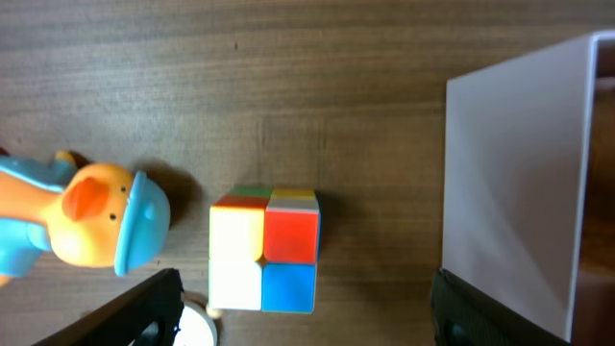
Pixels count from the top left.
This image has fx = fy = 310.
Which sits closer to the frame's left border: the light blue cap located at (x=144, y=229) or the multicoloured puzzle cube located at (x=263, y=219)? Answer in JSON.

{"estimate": "the light blue cap"}

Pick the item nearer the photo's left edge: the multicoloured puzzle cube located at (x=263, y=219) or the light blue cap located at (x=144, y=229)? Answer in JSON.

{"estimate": "the light blue cap"}

